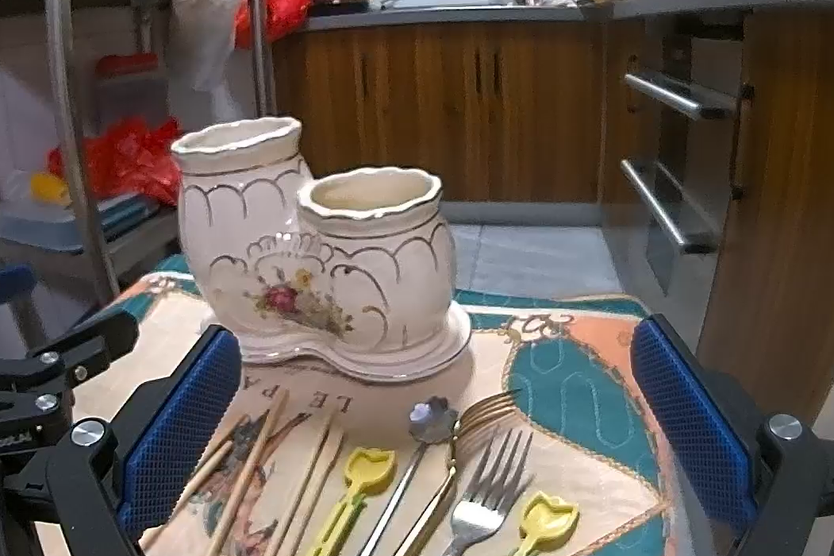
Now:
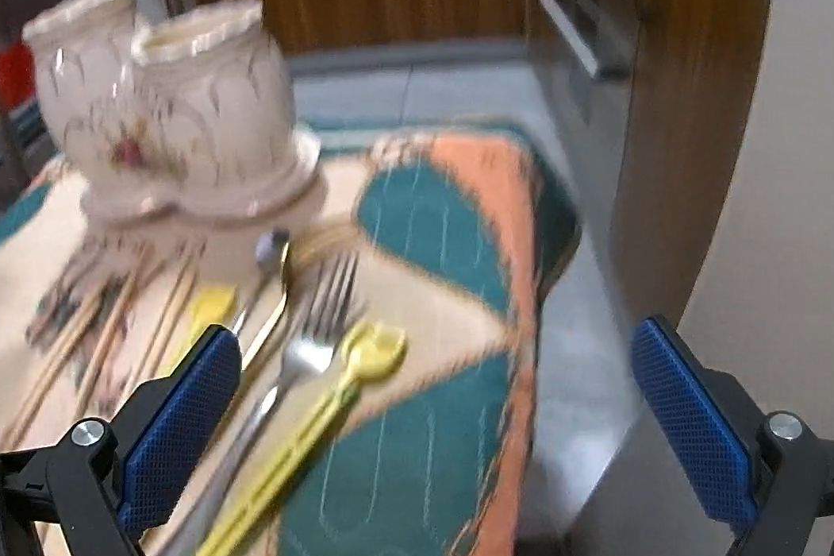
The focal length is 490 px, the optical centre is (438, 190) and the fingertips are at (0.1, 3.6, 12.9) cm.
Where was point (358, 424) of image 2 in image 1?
out of view
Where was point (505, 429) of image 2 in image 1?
out of view
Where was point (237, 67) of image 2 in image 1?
[421, 238]
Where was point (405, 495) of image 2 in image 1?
out of view
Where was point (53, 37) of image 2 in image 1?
[212, 164]
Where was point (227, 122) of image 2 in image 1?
[404, 290]
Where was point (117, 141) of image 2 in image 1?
[271, 284]
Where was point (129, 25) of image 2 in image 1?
[295, 171]
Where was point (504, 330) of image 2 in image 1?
[658, 501]
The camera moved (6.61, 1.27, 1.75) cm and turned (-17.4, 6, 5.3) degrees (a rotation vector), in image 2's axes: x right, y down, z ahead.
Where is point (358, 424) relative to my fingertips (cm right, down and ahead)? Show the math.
Match in image 1: out of view, so can't triangulate
Estimated depth ≈ 17.3 cm
Right of the camera ≈ -3.1 cm
Down from the camera ≈ 9.1 cm
Offset = (right, down, depth) - fingertips = (-3.1, 9.1, 17.3) - (0.1, 3.6, 12.9) = (-3.2, 5.5, 4.4) cm
Between the fingers? no
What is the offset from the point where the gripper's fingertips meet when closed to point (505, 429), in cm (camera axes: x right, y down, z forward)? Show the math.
Match in image 1: out of view, so can't triangulate
Estimated depth ≈ 17.5 cm
Right of the camera ≈ 2.6 cm
Down from the camera ≈ 9.4 cm
Offset = (right, down, depth) - fingertips = (2.6, 9.4, 17.5) - (0.1, 3.6, 12.9) = (2.5, 5.8, 4.6) cm
Between the fingers? no
